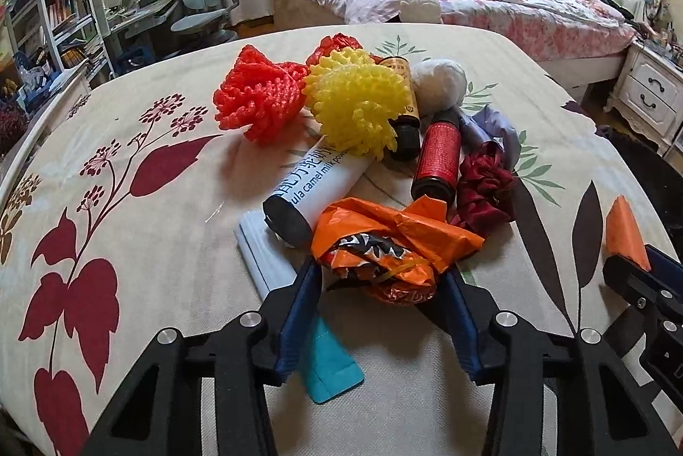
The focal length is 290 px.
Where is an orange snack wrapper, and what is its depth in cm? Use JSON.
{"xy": [393, 249], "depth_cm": 10.4}
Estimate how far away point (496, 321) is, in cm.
7.3
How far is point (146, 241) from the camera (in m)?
0.138
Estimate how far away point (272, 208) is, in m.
0.124
